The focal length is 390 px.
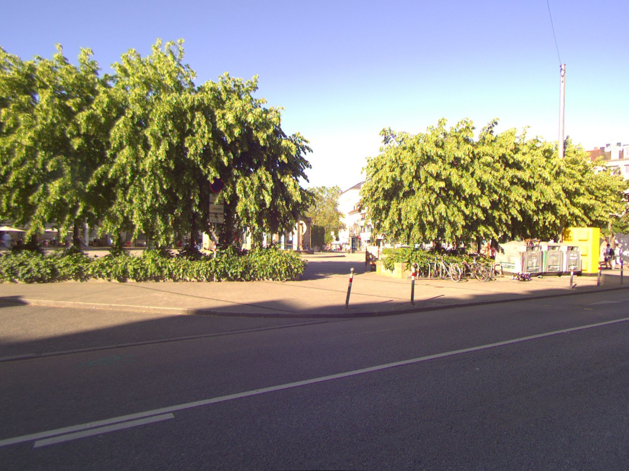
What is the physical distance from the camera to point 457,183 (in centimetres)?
1648

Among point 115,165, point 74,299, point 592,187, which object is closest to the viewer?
point 74,299

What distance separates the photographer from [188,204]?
13467mm

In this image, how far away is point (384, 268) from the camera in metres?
17.4

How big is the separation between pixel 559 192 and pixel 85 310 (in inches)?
838

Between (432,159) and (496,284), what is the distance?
18.2 feet

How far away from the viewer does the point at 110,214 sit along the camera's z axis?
1270 centimetres

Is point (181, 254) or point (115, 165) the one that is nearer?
point (115, 165)

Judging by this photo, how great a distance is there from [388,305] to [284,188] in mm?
7216

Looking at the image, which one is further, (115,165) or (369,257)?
(369,257)

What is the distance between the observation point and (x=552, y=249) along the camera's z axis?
18.3 metres

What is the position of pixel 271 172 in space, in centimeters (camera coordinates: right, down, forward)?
(-164, -228, 1469)

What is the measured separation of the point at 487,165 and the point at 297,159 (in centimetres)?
840

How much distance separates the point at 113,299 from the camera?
9527 mm

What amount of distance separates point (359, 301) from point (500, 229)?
1530cm

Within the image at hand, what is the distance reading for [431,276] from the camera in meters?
16.1

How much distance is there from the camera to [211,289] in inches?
459

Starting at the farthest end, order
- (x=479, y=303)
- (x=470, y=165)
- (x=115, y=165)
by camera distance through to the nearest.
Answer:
(x=470, y=165) > (x=115, y=165) > (x=479, y=303)

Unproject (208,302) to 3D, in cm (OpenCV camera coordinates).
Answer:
(-257, 156, 942)

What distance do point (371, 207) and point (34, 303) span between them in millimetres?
12630

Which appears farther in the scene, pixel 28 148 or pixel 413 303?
pixel 28 148

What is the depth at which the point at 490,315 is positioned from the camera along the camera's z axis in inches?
326

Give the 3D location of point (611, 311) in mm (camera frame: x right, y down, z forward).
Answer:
(6852, 1689, 8767)
